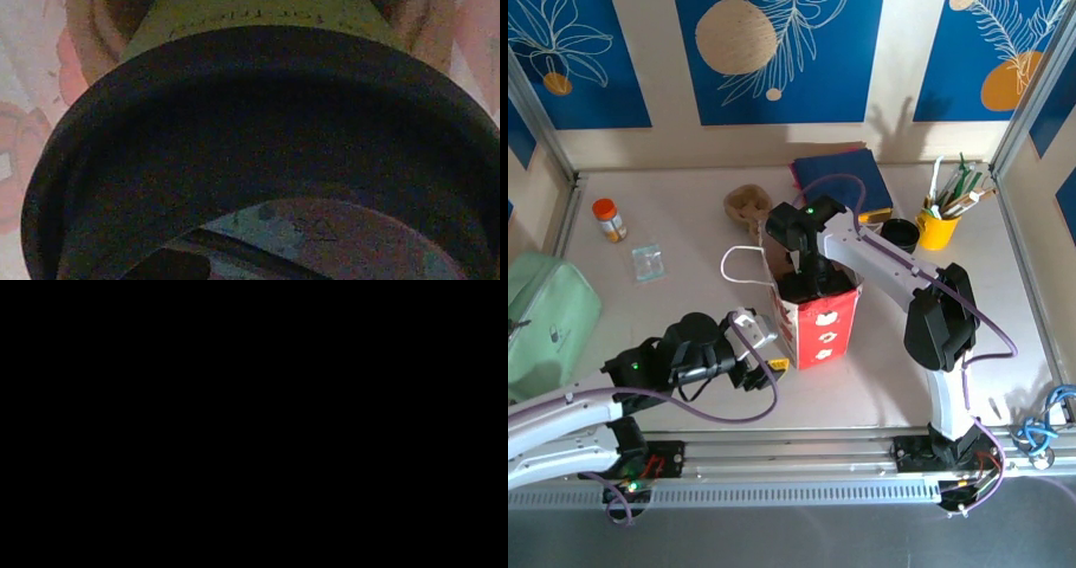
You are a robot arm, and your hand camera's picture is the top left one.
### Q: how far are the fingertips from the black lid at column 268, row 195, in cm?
2.4 cm.

